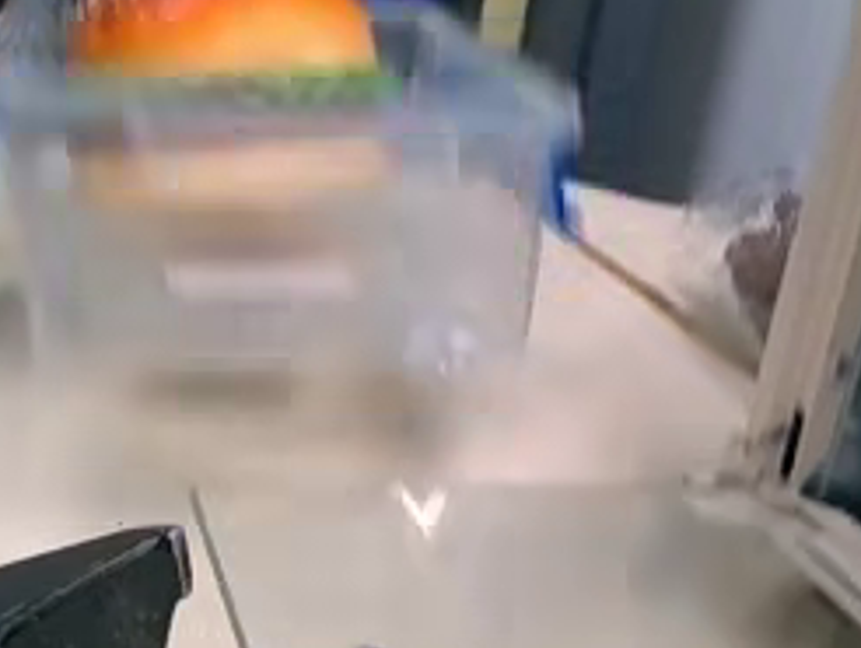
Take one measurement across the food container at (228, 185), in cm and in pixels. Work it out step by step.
True size ≈ 13.9 cm
Edge pixels: (3, 181), (556, 193)
Apparent size = √((556 − 3)² + (193 − 181)²) = 553 px
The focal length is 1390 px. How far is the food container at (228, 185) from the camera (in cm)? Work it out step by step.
Distance = focal length × true size ÷ apparent size = 1390 × 13.9 ÷ 553 = 34.9 cm
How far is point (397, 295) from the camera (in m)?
0.38
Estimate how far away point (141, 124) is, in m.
0.33
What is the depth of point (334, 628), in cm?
33.5
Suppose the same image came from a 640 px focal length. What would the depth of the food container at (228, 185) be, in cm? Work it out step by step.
Distance = focal length × true size ÷ apparent size = 640 × 13.9 ÷ 553 = 16.1 cm
